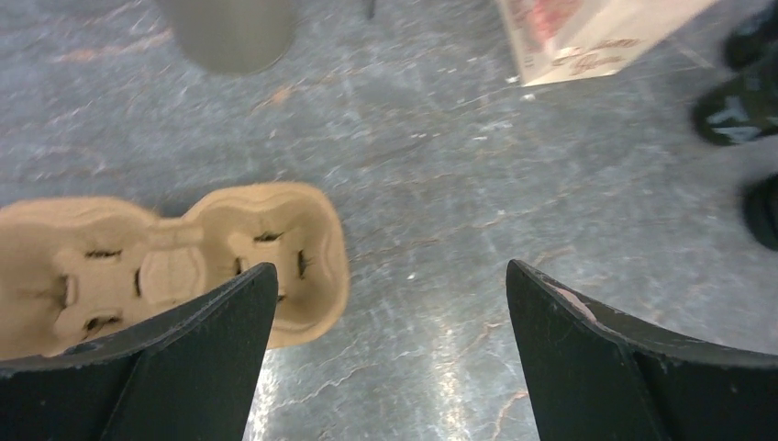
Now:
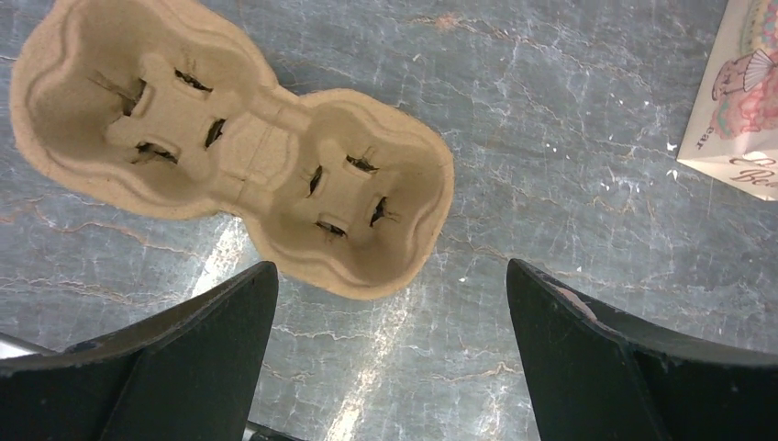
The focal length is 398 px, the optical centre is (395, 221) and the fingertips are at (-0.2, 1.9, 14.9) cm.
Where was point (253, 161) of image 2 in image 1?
[171, 284]
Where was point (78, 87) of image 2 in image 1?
[10, 309]
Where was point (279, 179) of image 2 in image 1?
[199, 285]
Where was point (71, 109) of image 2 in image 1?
[14, 329]
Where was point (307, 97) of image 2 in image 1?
[188, 214]
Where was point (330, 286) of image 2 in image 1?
[283, 342]
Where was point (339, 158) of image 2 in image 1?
[248, 243]
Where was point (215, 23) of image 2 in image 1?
[89, 203]
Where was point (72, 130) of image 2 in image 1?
[23, 344]
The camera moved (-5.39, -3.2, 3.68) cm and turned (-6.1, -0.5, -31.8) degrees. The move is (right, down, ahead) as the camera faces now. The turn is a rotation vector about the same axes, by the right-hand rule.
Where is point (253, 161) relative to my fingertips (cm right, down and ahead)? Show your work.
Match in image 1: (171, 284)
Lens distortion: small
Corrected for the turn = (171, 284) rotated by (6.1, 0.5, 31.8) degrees = (186, 117)
Disparity in x = 186 − 253 = -67 px
Pixels from centre = 186 − 395 = -209 px
Depth = (focal length × move right − pixels from centre × move ahead) ÷ disparity = (398 × (-5.39) − (-209) × 3.68) ÷ (-67) = (-2145.22 − (-769.12)) ÷ (-67) = -1376.1 ÷ (-67) = 20.5 cm
Right of the camera = (x − centre x) × depth ÷ focal length = (253 − 395) × 20.5 ÷ 398 = -7.3 cm
Down from the camera = (y − centre y) × depth ÷ focal length = (161 − 221) × 20.5 ÷ 398 = -3.1 cm
From the fingertips = (right, down, depth) − fingertips = (-7.3, -3.1, 20.5) − (-0.2, 1.9, 14.9) = (-7.1, -5.0, 5.6) cm
Would the fingertips close on that exact spot? no
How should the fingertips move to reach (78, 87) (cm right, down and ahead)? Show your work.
Match in image 1: (10, 309)
Lens distortion: small
Corrected for the turn = (10, 309) rotated by (6.1, 0.5, 31.8) degrees = (35, 53)
Disparity in x = 35 − 78 = -43 px
Pixels from centre = 35 − 395 = -360 px
Depth = (focal length × move right − pixels from centre × move ahead) ÷ disparity = (398 × (-5.39) − (-360) × 3.68) ÷ (-43) = (-2145.22 − (-1324.8)) ÷ (-43) = -820.42 ÷ (-43) = 19.1 cm
Right of the camera ≈ -15.4 cm
Down from the camera ≈ -6.5 cm
From the fingertips = (right, down, depth) − fingertips = (-15.4, -6.5, 19.1) − (-0.2, 1.9, 14.9) = (-15.2, -8.4, 4.2) cm
Would the fingertips close on that exact spot? no
